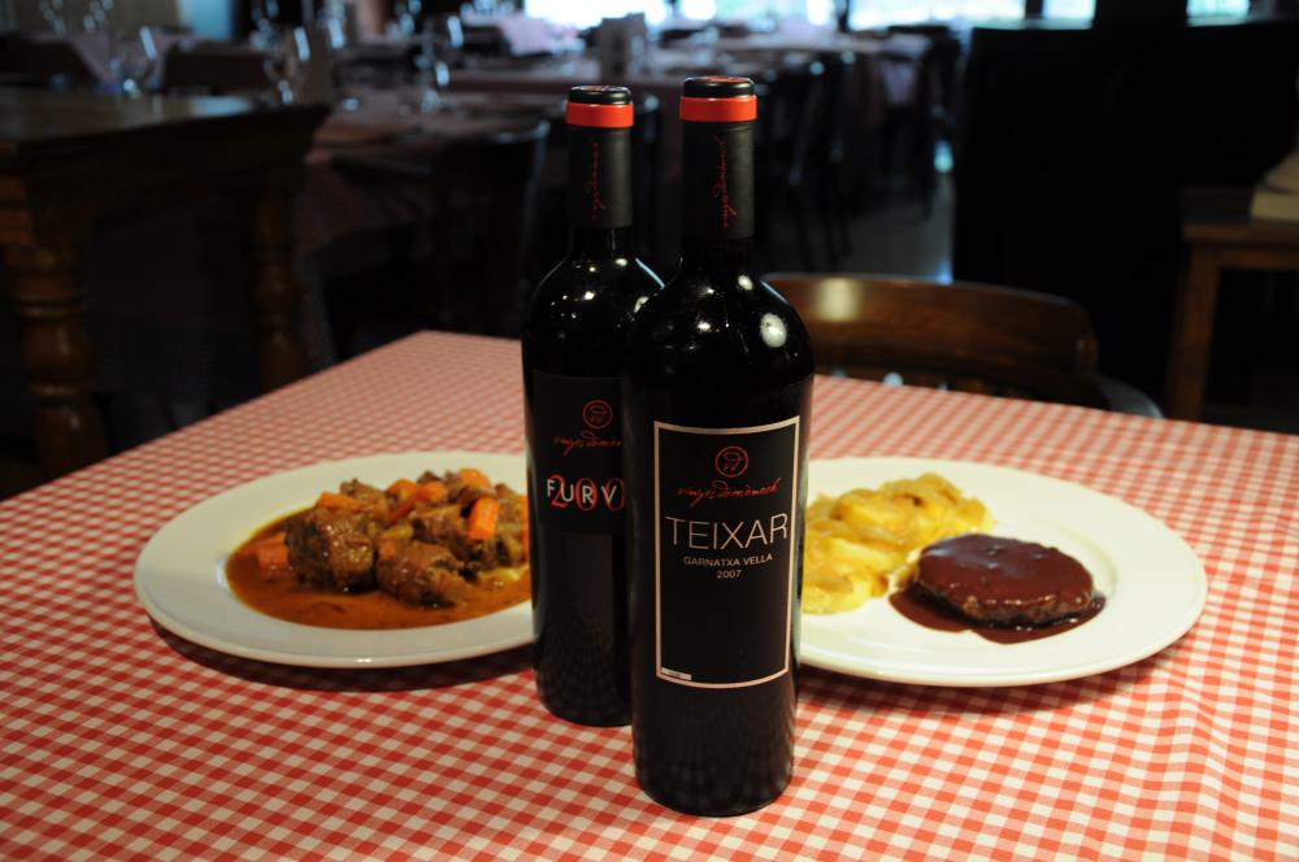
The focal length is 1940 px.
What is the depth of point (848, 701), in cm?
97.0
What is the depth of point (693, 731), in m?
0.86
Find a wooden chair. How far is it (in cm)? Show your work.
Location: (954, 339)
Edges: (767, 277), (1152, 401)
Size in pixels = √((1152 − 767)² + (401 − 277)²) = 404 px
Actual size ≈ 35.9 cm
Depth = focal length × actual size ÷ size in pixels = 1940 × 35.9 ÷ 404 = 172.4 cm
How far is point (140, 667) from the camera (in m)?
1.01
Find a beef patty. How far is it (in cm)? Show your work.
Location: (1003, 580)
Edges: (920, 569), (1094, 593)
Size in pixels = √((1094 − 920)² + (593 − 569)²) = 176 px
Actual size ≈ 9.1 cm
Depth = focal length × actual size ÷ size in pixels = 1940 × 9.1 ÷ 176 = 100.3 cm
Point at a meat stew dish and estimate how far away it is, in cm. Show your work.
Location: (390, 556)
Edges: (229, 577), (525, 538)
Size in pixels = √((525 − 229)² + (577 − 538)²) = 299 px
Actual size ≈ 16.2 cm
Depth = focal length × actual size ÷ size in pixels = 1940 × 16.2 ÷ 299 = 105.1 cm
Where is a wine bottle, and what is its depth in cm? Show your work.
Location: (716, 487)
Edges: (711, 814), (721, 77)
Size in pixels = √((721 − 711)² + (814 − 77)²) = 737 px
Actual size ≈ 31.6 cm
Depth = focal length × actual size ÷ size in pixels = 1940 × 31.6 ÷ 737 = 83.2 cm
